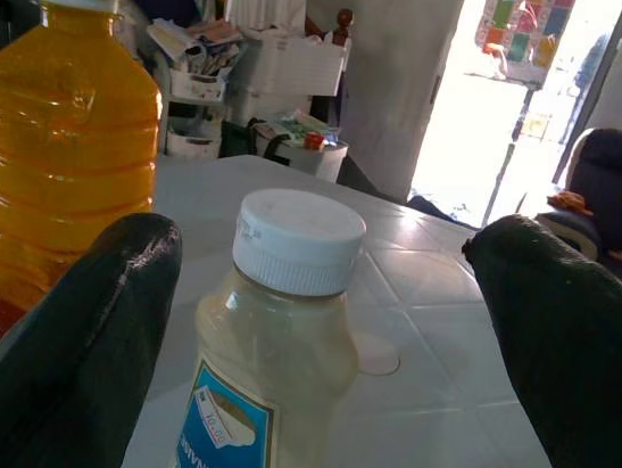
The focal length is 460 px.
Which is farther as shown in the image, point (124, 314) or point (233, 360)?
point (233, 360)

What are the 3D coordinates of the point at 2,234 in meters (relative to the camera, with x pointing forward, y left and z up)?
(0.177, 0.122, 0.000)

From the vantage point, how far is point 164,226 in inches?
3.56

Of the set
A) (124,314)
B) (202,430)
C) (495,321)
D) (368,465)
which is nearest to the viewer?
(124,314)

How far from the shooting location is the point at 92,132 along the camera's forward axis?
0.519 feet

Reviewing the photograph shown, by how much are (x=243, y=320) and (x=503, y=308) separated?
73 millimetres

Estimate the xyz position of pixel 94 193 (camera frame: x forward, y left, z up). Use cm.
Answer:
(16.9, 8.1, 1.5)

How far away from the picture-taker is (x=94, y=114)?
0.157 meters

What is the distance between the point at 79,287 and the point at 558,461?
7.9 cm

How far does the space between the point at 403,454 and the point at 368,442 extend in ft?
0.058

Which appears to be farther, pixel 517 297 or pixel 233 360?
pixel 233 360

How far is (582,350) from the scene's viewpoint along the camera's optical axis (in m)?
0.071

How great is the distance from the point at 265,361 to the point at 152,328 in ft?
0.198

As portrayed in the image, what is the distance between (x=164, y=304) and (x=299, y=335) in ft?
0.186

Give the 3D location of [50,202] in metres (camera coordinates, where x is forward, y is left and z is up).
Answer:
(0.164, 0.096, 0.012)

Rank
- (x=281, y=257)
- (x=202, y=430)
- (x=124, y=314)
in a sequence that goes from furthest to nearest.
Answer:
(x=202, y=430) → (x=281, y=257) → (x=124, y=314)

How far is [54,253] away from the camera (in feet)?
0.568

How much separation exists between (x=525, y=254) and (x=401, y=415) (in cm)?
20.2

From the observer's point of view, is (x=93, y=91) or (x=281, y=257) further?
(x=93, y=91)

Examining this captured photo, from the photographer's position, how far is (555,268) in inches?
3.18

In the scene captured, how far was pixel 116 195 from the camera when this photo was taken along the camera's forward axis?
0.580 feet

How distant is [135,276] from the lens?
2.86 inches

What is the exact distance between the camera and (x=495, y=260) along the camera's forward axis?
0.306 feet
